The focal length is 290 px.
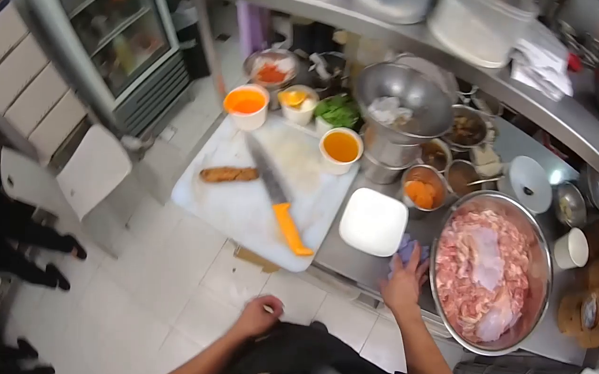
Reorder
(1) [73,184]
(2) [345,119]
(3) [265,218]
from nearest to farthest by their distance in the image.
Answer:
(3) [265,218]
(2) [345,119]
(1) [73,184]

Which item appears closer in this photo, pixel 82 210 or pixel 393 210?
pixel 393 210

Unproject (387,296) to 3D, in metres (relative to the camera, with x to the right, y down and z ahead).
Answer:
(0.173, 0.217, 0.529)

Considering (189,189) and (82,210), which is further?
(82,210)

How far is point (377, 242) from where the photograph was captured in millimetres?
637

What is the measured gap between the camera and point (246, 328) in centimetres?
48.9

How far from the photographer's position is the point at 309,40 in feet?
2.680

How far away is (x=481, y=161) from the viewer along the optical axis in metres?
0.688

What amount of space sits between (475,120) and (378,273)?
50.1 centimetres

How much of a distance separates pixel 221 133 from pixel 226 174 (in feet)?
0.433

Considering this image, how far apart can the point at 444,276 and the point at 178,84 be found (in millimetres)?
1681

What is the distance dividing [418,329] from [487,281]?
0.256 m

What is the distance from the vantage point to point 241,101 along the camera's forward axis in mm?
732

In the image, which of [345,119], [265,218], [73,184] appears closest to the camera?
[265,218]

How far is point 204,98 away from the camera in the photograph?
75.56 inches

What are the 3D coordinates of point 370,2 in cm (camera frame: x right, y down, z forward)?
(9.6, -24.7, 32.8)

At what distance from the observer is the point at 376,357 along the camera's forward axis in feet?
4.130

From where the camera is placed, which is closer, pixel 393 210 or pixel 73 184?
pixel 393 210

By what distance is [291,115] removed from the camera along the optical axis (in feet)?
2.506

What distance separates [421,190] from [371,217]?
190 mm

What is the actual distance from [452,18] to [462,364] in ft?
5.553

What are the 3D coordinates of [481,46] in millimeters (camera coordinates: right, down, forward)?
(236, -179, 291)

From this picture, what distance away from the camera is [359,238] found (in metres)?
0.638
